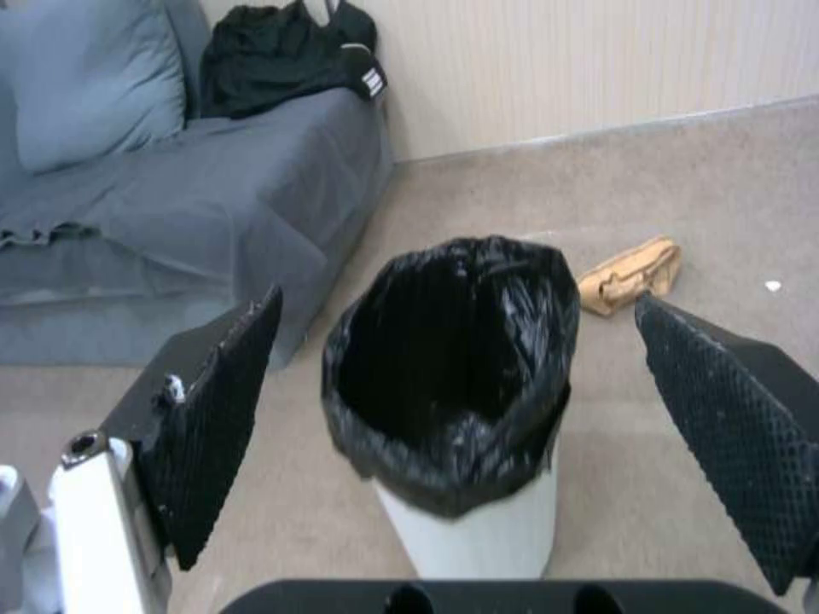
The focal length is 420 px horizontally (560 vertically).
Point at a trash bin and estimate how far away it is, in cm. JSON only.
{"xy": [461, 401], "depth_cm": 58.4}
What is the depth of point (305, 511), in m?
0.64
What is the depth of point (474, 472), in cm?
31.5
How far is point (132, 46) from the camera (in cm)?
111.6
